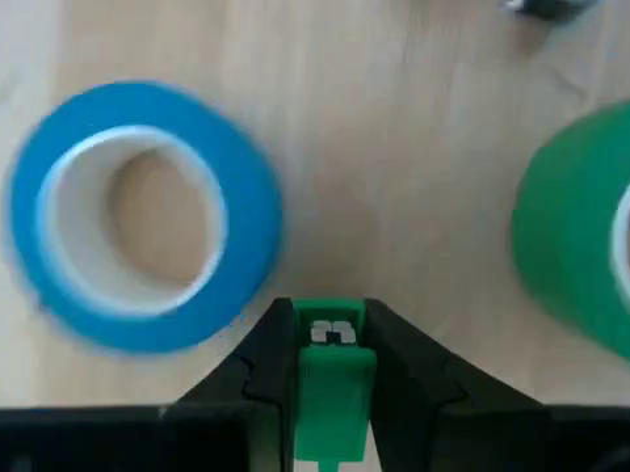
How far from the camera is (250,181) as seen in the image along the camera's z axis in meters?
0.094

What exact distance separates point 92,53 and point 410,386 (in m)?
0.117

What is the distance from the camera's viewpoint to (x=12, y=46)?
115mm

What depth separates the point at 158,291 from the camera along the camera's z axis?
0.351 ft

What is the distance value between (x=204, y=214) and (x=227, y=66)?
40 millimetres

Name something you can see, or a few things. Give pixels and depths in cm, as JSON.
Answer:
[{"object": "green tape roll", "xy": [616, 245], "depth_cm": 8.6}, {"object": "blue tape roll", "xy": [142, 215], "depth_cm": 11.7}]

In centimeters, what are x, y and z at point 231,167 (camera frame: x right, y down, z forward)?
(-1.8, -1.5, 9.2)

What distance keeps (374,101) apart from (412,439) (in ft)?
0.264

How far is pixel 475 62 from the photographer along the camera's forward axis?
0.359 ft

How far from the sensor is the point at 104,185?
0.114m

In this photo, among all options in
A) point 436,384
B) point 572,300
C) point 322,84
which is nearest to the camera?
point 436,384

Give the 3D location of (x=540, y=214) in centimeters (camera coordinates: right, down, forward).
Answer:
(5.0, -0.5, 9.7)

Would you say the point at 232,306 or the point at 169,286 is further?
the point at 169,286

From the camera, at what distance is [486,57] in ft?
0.359

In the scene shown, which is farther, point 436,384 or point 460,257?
point 460,257

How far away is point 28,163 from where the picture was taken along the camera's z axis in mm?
93

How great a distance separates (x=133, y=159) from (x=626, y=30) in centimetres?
12.9

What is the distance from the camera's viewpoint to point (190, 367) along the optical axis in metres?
0.120
